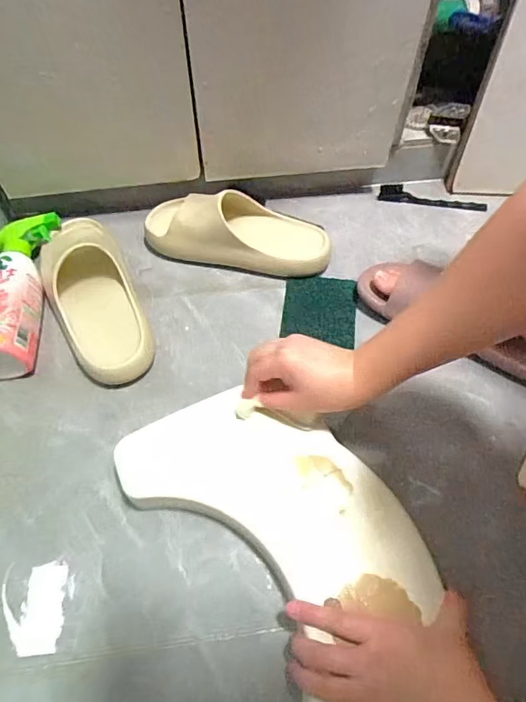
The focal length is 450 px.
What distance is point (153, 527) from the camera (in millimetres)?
458

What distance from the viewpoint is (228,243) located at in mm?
610

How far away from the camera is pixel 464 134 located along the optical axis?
688 mm

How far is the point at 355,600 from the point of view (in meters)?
0.386

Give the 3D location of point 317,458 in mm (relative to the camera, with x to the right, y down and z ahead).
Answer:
(56, 109, 452)

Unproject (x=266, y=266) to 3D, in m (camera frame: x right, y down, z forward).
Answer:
(0.005, -0.119, 0.625)

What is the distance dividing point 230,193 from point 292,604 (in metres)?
0.496

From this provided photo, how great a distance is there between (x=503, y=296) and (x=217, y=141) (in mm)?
465

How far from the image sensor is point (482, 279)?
0.301 m

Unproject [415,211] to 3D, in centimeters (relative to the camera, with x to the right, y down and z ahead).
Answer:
(24.8, -22.7, 72.5)

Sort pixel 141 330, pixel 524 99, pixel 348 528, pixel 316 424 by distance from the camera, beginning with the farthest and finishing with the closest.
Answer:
pixel 524 99 > pixel 141 330 > pixel 316 424 > pixel 348 528

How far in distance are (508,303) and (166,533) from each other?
1.236ft

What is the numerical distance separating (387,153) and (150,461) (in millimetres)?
559

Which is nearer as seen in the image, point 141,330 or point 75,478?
point 75,478

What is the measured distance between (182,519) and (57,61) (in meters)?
0.538

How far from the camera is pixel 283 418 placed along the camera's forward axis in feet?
1.550

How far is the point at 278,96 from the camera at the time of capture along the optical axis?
1.943ft

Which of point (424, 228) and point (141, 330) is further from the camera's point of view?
point (424, 228)

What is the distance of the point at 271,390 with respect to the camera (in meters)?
0.456

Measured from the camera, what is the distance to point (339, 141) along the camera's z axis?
25.70 inches

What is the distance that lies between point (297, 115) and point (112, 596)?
622mm

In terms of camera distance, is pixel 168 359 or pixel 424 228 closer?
pixel 168 359

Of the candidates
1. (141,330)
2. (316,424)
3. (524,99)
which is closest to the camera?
(316,424)
